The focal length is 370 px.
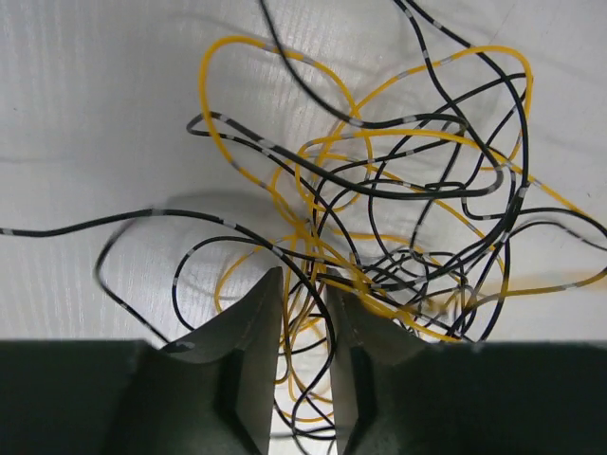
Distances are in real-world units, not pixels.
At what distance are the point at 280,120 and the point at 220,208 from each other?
0.039m

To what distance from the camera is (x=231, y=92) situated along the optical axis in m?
0.120

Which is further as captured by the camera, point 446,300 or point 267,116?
point 446,300

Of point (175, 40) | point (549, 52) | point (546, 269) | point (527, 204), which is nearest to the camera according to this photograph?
point (175, 40)

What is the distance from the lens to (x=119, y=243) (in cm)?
13.8

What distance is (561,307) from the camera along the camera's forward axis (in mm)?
214

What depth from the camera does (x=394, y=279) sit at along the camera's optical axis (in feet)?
0.565

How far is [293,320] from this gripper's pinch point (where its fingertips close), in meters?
0.029

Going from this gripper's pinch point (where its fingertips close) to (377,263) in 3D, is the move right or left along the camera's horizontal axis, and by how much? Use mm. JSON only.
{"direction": "right", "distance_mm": 41}

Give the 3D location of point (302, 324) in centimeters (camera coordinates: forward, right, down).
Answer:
(17.3, 0.5, 4.1)

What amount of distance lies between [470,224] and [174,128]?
0.133m

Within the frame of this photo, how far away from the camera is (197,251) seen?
0.480ft

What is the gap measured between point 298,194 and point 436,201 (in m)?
0.062

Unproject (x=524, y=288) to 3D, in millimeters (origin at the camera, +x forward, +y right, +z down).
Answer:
(199, 128, 28)

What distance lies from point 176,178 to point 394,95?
82mm

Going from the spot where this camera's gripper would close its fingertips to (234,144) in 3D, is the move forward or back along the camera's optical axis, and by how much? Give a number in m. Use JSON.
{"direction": "back", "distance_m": 0.021}

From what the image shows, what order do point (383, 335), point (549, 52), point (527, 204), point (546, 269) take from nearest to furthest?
point (383, 335), point (549, 52), point (527, 204), point (546, 269)

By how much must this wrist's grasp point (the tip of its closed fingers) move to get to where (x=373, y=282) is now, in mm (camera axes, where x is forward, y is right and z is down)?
(20, 39, 3)

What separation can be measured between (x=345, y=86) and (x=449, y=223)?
0.261ft

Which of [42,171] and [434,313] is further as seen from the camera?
[434,313]

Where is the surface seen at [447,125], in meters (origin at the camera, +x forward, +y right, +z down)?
(0.140, 0.060, -0.043)

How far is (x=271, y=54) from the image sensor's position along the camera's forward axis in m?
0.116

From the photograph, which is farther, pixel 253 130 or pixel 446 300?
pixel 446 300

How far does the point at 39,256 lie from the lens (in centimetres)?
13.4

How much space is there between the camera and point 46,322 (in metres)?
0.149

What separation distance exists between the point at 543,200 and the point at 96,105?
189 mm

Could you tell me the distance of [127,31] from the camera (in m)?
0.106
